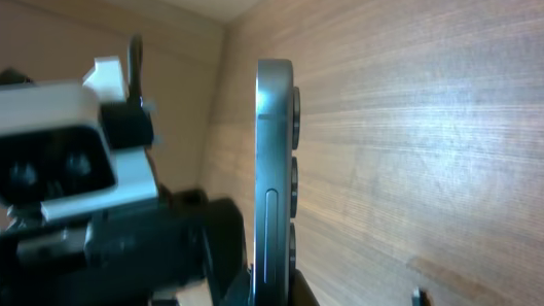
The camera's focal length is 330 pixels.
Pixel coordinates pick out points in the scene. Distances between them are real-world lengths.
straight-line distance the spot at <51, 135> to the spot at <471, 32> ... 13 inches.
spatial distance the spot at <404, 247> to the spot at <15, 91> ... 12 inches.
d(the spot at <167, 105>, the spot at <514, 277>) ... 32 inches.
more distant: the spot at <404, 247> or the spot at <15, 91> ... The spot at <404, 247>.
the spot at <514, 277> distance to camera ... 9 inches.
